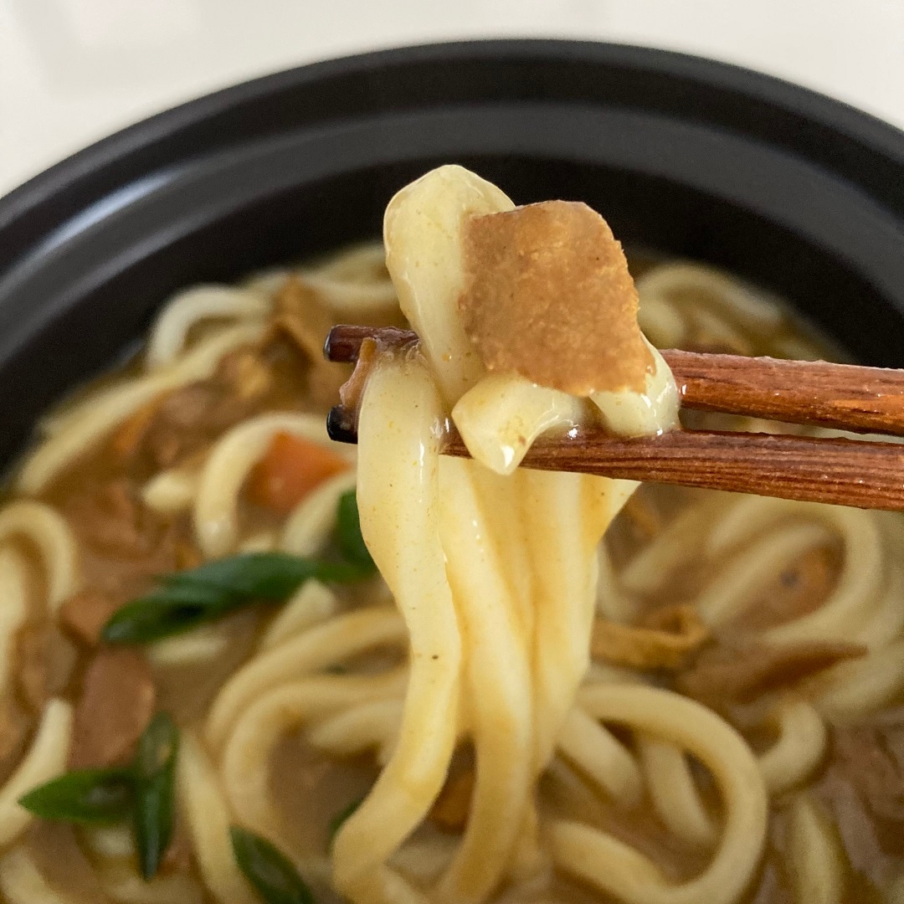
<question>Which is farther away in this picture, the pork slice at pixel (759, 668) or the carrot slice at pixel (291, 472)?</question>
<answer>It's the carrot slice.</answer>
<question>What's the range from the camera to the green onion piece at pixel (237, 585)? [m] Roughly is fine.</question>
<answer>That's 0.22 m.</answer>
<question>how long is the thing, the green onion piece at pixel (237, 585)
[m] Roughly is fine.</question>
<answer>close to 0.05 m</answer>
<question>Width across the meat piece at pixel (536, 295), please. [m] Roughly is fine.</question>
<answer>Just about 0.02 m.</answer>
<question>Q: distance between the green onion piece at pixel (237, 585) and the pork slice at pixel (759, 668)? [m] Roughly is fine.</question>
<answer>Estimated: 0.08 m.</answer>
